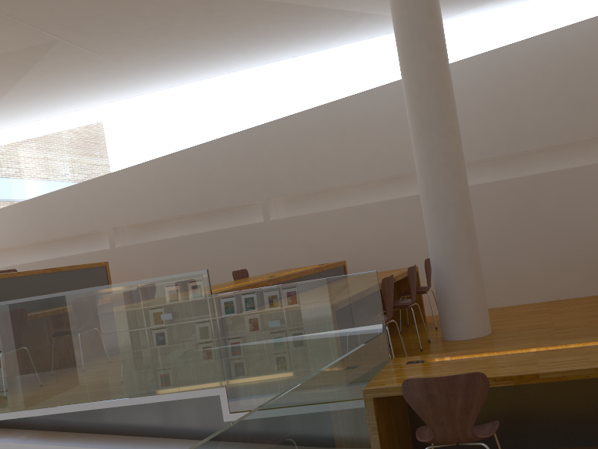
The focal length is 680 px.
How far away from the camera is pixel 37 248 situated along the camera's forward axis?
972 cm

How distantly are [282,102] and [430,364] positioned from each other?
525 centimetres

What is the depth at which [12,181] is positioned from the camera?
9.72m

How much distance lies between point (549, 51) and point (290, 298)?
4617 mm

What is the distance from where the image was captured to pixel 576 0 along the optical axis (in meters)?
7.22

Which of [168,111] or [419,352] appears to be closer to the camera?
[419,352]

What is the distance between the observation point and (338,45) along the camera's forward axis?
7974 millimetres

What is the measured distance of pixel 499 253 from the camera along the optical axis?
24.3 feet

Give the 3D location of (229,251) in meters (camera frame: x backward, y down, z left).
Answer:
(-8.50, 0.34, 0.85)

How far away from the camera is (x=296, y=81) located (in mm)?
8293

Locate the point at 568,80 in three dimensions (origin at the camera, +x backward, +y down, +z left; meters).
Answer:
(-7.15, -1.52, -2.85)

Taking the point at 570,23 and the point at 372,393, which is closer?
the point at 372,393

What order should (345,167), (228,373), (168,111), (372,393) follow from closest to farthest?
(372,393)
(228,373)
(345,167)
(168,111)

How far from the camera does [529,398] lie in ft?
12.5

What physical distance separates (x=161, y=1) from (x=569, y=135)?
14.2 feet

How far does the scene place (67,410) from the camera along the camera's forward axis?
4.69 m

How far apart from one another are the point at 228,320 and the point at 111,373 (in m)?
0.91

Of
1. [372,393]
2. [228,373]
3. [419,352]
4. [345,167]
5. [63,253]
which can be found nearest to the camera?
[372,393]

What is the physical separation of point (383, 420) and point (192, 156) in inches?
227

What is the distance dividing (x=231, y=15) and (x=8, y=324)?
3653mm

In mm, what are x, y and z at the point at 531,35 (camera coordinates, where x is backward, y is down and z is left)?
(-7384, -2051, -2529)

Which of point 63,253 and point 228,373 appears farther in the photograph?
point 63,253

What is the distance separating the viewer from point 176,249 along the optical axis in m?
8.74
